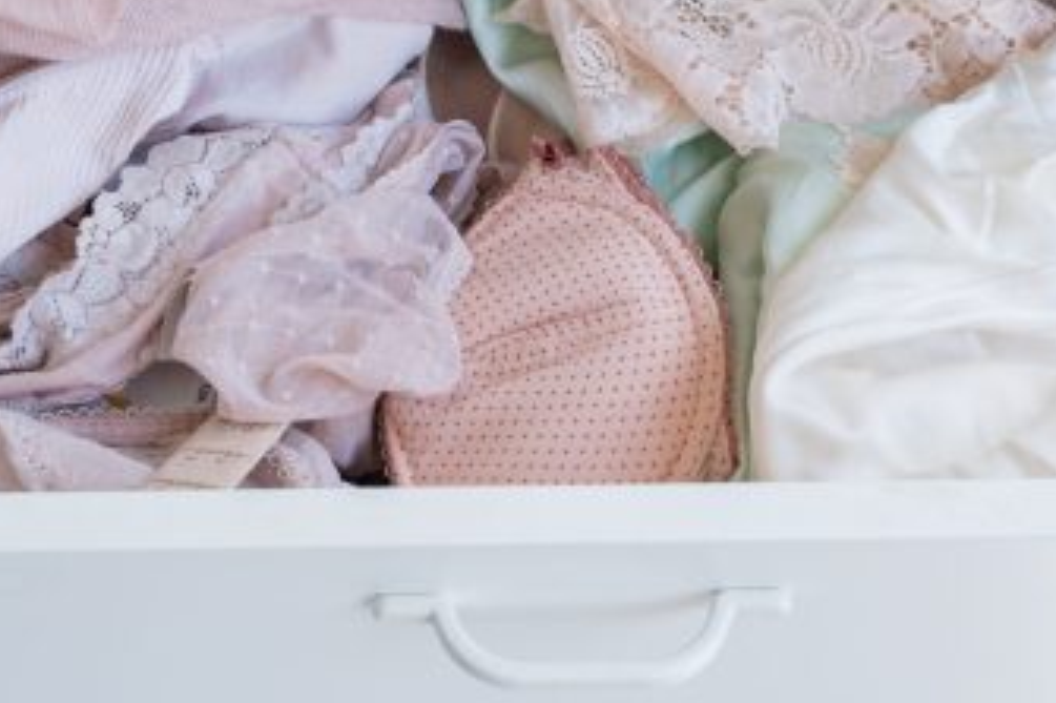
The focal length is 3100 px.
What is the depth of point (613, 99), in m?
1.38
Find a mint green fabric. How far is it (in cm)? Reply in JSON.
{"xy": [698, 165], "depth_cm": 141.2}
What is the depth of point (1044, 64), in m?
1.36
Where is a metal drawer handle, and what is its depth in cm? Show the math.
Position in the image: (597, 666)
Opposite edges: (376, 616), (789, 610)
Size in the image = √((789 − 376)² + (616 − 610)²) = 413 px
Physical size ≈ 15.1 cm
Depth = focal length × physical size / size in the image = 3100 × 15.1 / 413 = 113.3 cm
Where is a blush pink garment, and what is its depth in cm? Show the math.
Position in the image: (575, 345)
Opposite edges: (502, 480), (654, 200)
Size in the image = √((654 − 502)² + (480 − 200)²) = 319 px
Physical size ≈ 13.8 cm
Depth = focal length × physical size / size in the image = 3100 × 13.8 / 319 = 134.1 cm
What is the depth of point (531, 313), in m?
1.36
